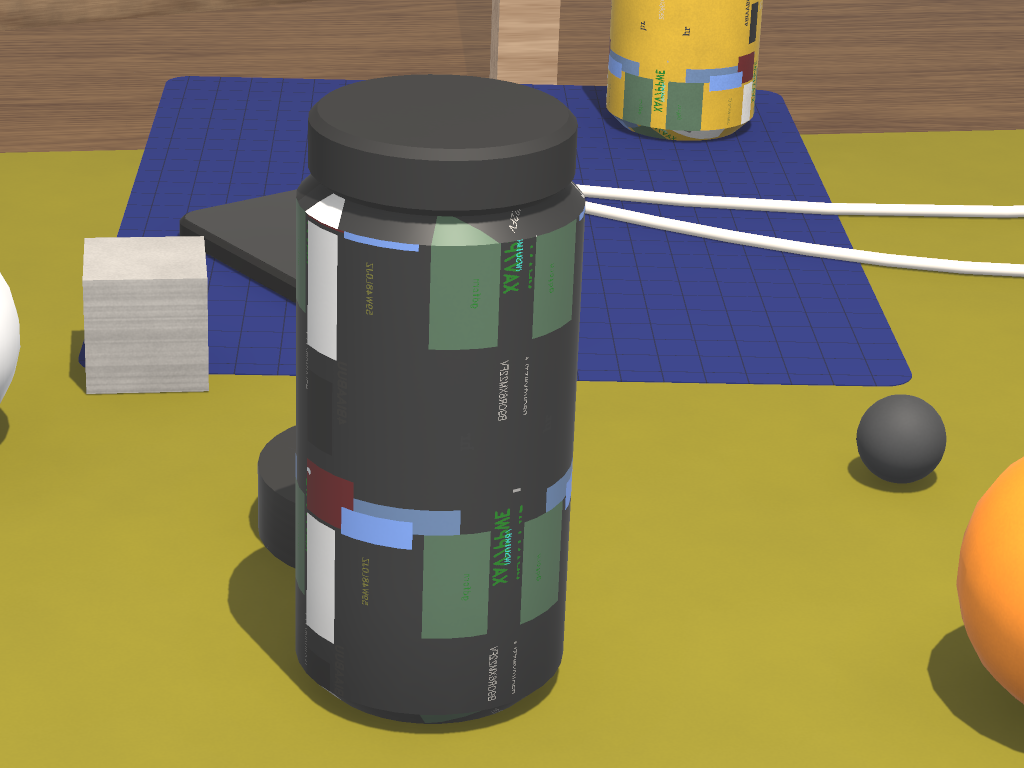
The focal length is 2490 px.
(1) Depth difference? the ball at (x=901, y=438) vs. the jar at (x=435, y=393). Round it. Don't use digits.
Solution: fifteen centimetres
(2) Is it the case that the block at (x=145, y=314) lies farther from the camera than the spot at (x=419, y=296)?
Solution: yes
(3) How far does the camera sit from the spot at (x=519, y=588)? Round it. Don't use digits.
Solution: fifty-seven centimetres
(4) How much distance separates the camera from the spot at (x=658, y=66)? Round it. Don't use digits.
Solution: ninety-eight centimetres
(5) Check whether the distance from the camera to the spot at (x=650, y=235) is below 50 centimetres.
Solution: no
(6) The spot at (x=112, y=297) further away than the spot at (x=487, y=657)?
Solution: yes
